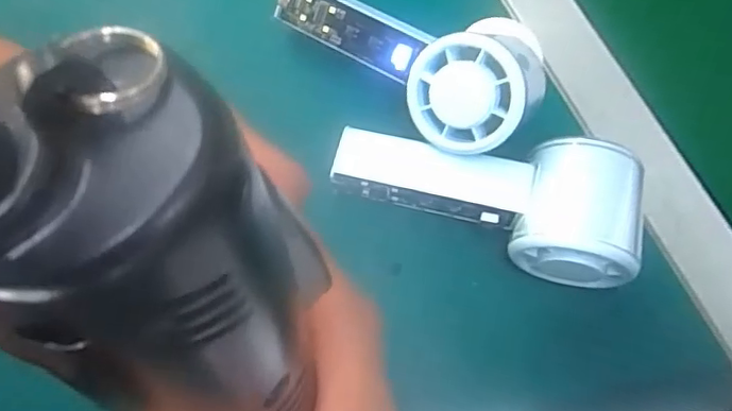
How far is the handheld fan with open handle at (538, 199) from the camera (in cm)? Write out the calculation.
Endpoints: (331, 181), (641, 195)
Physical span ≈ 15.7 cm
Span in pixels = sqrt((641 - 331)^2 + (195 - 181)^2) = 310 px
Focal length ≈ 610 px
Depth = focal length * physical span / span in pixels = 610 * 15.7 / 310 = 30.9 cm
